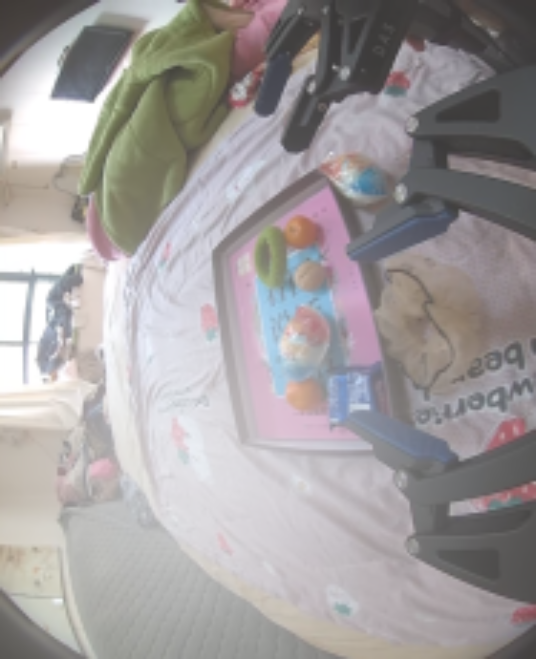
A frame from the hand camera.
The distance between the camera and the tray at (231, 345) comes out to 0.37 m.
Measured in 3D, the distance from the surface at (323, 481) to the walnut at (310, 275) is 0.24 m.
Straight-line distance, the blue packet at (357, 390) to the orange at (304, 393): 0.06 m.
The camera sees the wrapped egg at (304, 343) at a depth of 0.24 m.
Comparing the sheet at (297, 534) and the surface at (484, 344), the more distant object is the sheet at (297, 534).
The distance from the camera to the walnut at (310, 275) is 0.26 m.
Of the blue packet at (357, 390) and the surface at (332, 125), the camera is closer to the blue packet at (357, 390).
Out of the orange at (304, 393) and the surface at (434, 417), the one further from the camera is the orange at (304, 393).
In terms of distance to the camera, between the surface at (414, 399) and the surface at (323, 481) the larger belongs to the surface at (323, 481).
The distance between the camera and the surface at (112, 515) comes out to 0.89 m.
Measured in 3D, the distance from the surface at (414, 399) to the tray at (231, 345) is 0.26 m.
